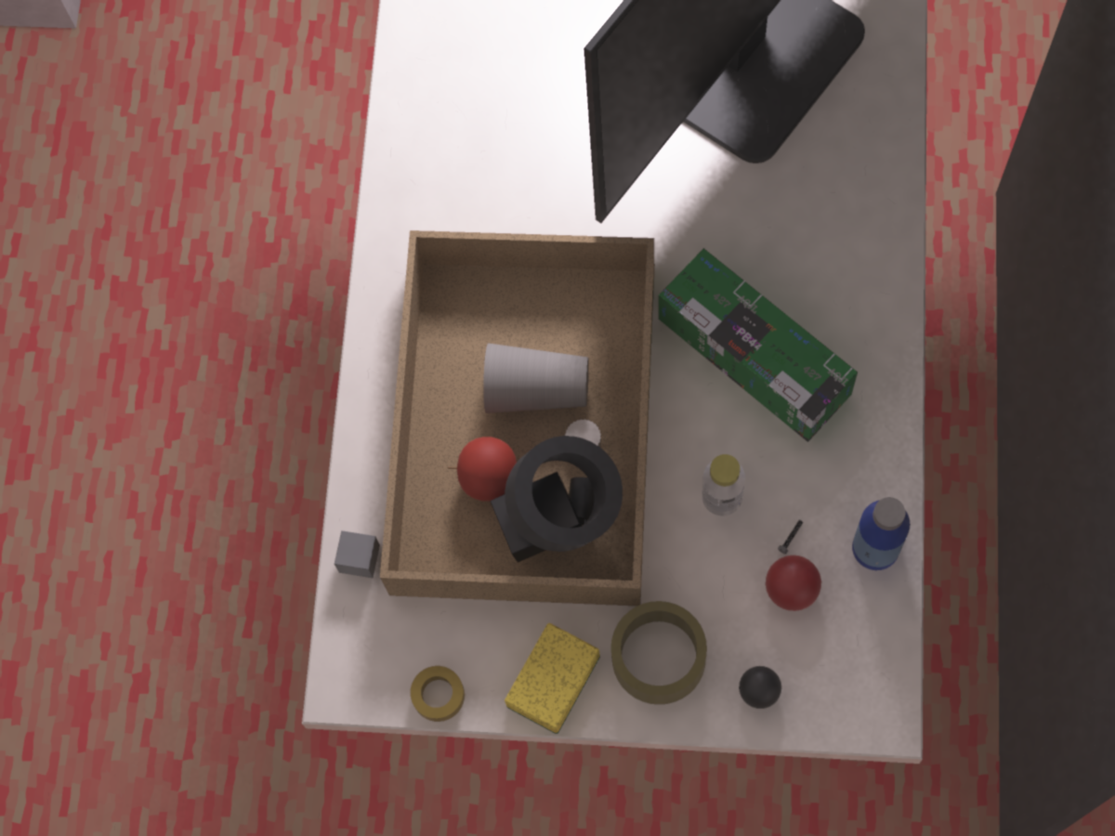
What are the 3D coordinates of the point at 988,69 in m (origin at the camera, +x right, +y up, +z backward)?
(0.650, 0.527, -3.019)

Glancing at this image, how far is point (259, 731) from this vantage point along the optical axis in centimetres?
274.2

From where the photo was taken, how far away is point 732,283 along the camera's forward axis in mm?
2090

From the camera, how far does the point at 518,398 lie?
207.3 centimetres

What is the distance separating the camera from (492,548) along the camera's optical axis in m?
2.08

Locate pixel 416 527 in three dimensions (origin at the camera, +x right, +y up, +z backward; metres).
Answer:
(-0.147, -0.114, -2.090)

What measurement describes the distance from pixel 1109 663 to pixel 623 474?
0.53 meters

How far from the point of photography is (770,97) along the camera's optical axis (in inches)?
87.65

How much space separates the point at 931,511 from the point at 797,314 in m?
0.74

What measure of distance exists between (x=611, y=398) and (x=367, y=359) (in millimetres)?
268

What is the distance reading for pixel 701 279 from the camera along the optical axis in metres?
2.09

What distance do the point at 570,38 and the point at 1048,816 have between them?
1050 mm

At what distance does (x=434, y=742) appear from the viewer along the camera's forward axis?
2.73 metres

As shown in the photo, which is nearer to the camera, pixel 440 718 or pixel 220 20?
pixel 440 718

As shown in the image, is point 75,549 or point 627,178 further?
point 75,549

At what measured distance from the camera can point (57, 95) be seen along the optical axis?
3.08 meters

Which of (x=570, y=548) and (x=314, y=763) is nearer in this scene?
(x=570, y=548)
